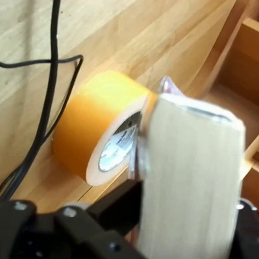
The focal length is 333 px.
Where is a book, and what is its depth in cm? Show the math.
Pixel: (192, 171)
Edges: (143, 176), (240, 187)
Span in pixels = √((240 − 143)² + (187 − 176)²) = 98 px
Real span ≈ 3.8 cm
Distance = focal length × real span / span in pixels = 333 × 3.8 / 98 = 12.9 cm
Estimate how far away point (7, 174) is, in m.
0.309
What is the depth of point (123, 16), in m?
0.299
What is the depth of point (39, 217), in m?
0.126
